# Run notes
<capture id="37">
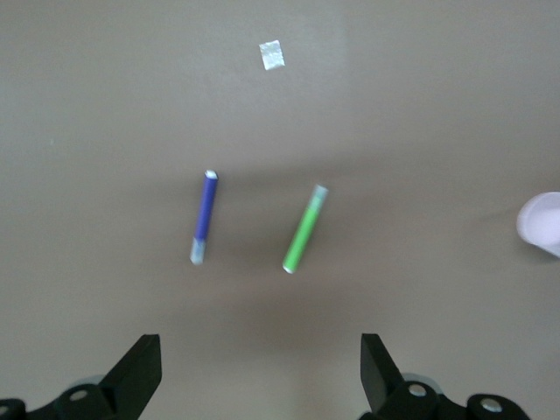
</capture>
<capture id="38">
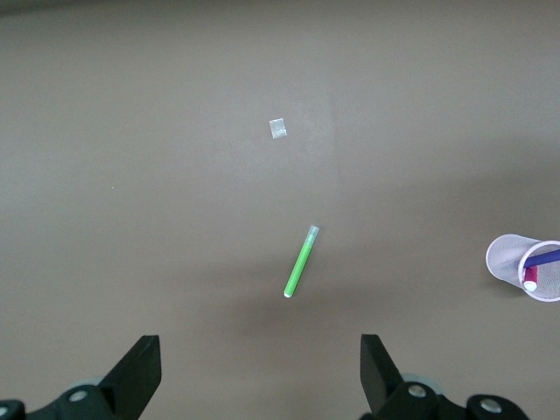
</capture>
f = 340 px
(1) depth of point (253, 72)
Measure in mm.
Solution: 560
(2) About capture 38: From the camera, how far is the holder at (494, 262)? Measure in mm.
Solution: 554
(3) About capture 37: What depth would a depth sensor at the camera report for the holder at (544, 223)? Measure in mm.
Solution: 448
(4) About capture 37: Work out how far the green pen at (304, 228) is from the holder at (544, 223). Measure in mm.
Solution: 320
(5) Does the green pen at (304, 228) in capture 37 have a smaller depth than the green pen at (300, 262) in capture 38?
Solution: Yes.
